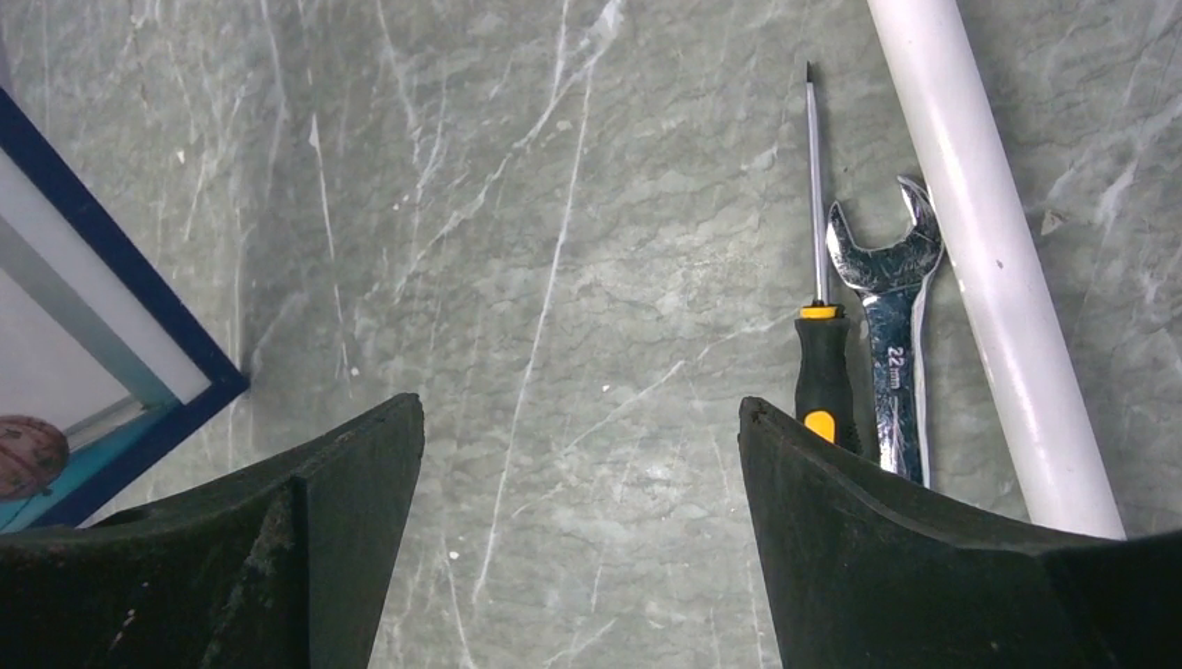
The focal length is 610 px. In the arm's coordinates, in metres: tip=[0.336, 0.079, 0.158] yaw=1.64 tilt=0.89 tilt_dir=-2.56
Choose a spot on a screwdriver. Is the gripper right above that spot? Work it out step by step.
Screwdriver: pixel (823, 324)
Spot straight below the gripper: (761, 338)
Offset right in the picture ≈ 0.031 m
Offset up in the picture ≈ 0.010 m
Picture right, in the arm's axes = (cos(yaw), sin(yaw)) = (cos(1.64), sin(1.64)) = (-0.069, 0.998)
Picture up, in the arm's axes = (-sin(yaw), cos(yaw)) = (-0.998, -0.069)
Move = offset right · picture right + offset up · picture up = 0.031 · (-0.069, 0.998) + 0.010 · (-0.998, -0.069) = (-0.012, 0.030) m
Goal = tip + move = (0.336, 0.079) + (-0.012, 0.030) = (0.324, 0.109) m
Length of the move = √((-0.012)² + 0.030²) = 0.032 m
Lined up (within 0.02 m)? 0.032 ≥ 0.02, so no
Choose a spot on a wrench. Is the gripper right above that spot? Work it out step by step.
Wrench: pixel (884, 272)
Spot straight below the gripper: (761, 338)
Offset right in the picture ≈ 0.050 m
Offset up in the picture ≈ 0.031 m
Picture right, in the arm's axes = (cos(yaw), sin(yaw)) = (cos(1.64), sin(1.64)) = (-0.069, 0.998)
Picture up, in the arm's axes = (-sin(yaw), cos(yaw)) = (-0.998, -0.069)
Move = offset right · picture right + offset up · picture up = 0.050 · (-0.069, 0.998) + 0.031 · (-0.998, -0.069) = (-0.034, 0.048) m
Goal = tip + move = (0.336, 0.079) + (-0.034, 0.048) = (0.302, 0.127) m
Length of the move = √((-0.034)² + 0.048²) = 0.059 m
Lined up (within 0.02 m)? 0.059 ≥ 0.02, so no
